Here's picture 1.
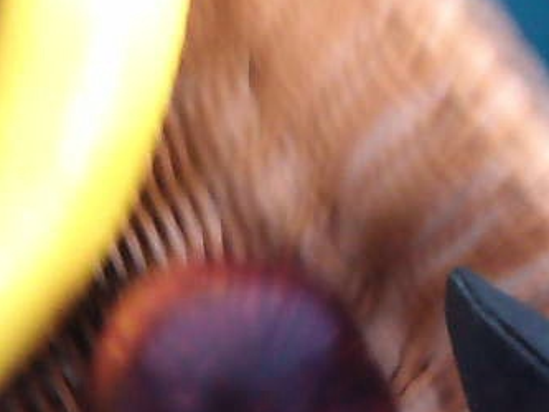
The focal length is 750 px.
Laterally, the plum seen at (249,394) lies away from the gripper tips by 0.4cm to the right.
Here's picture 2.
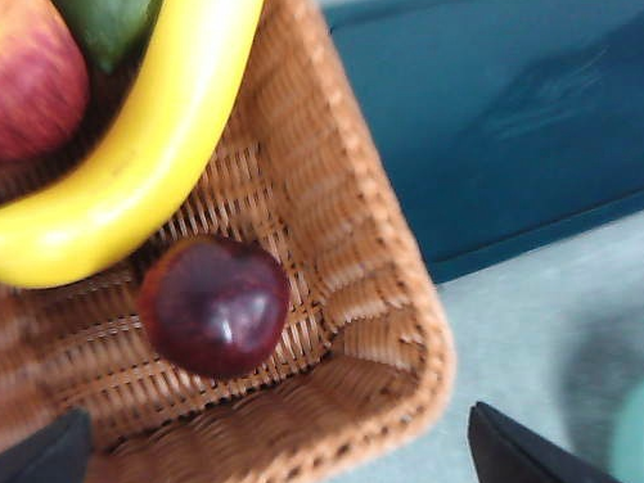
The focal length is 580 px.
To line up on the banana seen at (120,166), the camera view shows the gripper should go up.
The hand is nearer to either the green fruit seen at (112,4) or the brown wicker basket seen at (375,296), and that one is the brown wicker basket.
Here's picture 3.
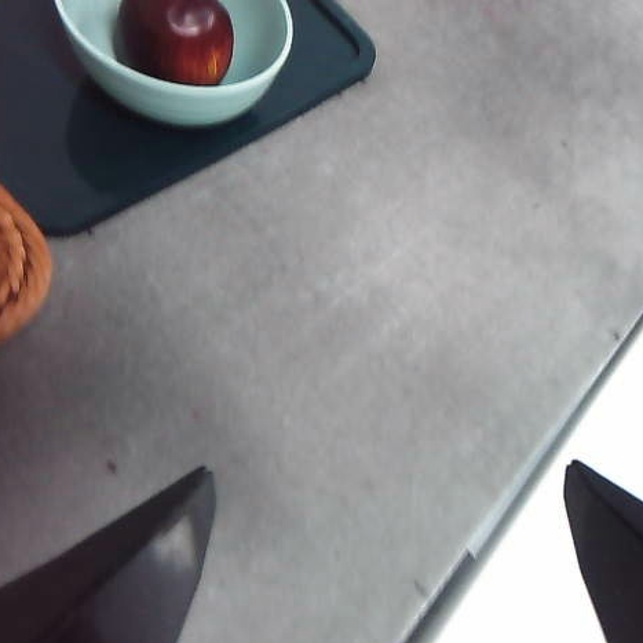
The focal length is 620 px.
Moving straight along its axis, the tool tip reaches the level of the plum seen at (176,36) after 25.7cm.
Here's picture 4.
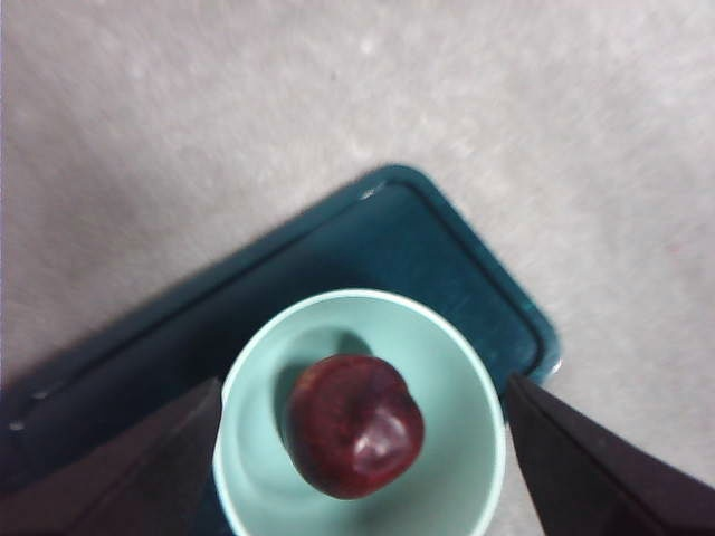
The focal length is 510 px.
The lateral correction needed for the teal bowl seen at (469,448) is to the right.
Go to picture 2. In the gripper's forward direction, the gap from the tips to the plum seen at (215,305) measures 9.1cm.
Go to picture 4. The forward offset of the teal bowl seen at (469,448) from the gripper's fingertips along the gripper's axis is 8.4cm.
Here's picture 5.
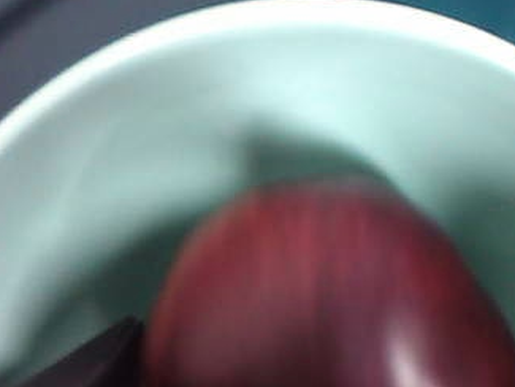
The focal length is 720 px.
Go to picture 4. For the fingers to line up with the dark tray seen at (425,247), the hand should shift 3.5cm to the right.
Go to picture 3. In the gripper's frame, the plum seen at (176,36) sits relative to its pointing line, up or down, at 10.1cm up.
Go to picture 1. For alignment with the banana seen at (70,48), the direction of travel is left.
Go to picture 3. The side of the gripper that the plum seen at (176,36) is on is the left.
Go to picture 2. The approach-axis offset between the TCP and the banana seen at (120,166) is 13.2cm.
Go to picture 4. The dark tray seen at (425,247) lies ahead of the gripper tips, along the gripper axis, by 19.1cm.
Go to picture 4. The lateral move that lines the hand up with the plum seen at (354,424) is 0.6cm to the left.
